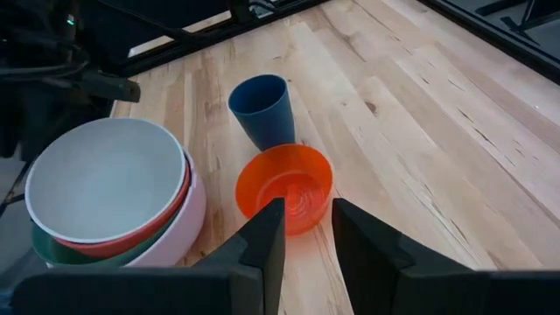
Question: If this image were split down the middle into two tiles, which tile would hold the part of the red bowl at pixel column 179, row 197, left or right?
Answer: left

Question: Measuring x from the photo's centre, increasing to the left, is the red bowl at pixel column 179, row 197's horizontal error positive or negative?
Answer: positive

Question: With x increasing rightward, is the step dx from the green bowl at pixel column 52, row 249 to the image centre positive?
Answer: yes

